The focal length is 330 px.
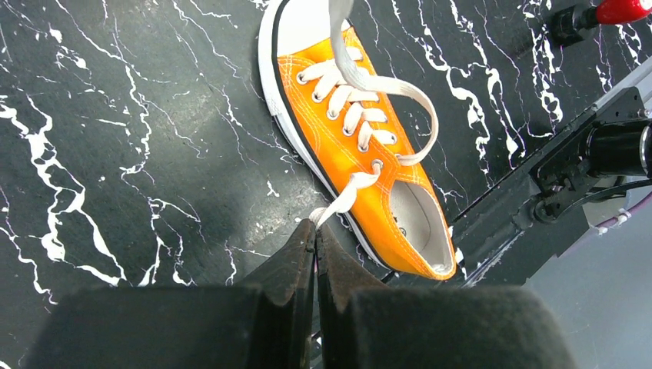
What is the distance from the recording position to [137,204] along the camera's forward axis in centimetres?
24.8

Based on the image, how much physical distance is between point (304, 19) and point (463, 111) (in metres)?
0.193

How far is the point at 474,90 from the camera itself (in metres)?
0.343

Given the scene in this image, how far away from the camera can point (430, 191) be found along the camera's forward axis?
0.841 ft

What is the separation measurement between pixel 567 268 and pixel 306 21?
41.9 centimetres

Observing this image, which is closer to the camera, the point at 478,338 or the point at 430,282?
the point at 478,338

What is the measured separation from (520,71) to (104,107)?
404mm

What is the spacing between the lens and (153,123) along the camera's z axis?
24.9 centimetres

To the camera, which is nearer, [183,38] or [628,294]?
[183,38]

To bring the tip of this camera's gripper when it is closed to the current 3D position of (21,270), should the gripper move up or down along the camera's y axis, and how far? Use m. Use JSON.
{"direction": "down", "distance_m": 0.040}

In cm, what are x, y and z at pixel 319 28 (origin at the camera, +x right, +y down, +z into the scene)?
(0.0, -11.6, 24.2)

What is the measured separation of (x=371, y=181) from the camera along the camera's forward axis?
23.8cm

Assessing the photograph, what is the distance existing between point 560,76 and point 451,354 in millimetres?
467

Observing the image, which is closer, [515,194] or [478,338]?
[478,338]

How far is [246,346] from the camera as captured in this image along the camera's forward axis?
0.032 metres

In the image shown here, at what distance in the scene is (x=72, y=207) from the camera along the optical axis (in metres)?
0.235

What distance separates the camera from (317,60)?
0.242m

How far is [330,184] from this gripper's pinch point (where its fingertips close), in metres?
0.122

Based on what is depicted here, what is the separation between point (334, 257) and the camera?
0.328 ft

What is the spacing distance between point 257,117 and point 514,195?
0.296 m

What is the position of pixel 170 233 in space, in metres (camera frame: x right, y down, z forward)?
(-0.116, 0.035, 0.257)

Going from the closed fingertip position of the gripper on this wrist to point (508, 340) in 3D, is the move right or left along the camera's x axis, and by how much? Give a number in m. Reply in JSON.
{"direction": "right", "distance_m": 0.020}

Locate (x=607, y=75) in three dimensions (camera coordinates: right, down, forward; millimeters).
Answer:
(358, -139, 408)

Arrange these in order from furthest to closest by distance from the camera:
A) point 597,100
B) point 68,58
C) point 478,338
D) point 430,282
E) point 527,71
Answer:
1. point 597,100
2. point 527,71
3. point 430,282
4. point 68,58
5. point 478,338

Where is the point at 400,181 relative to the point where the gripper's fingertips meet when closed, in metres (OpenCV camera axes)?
(0.066, -0.023, 0.111)

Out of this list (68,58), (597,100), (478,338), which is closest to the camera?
(478,338)

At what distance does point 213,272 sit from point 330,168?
12.7 cm
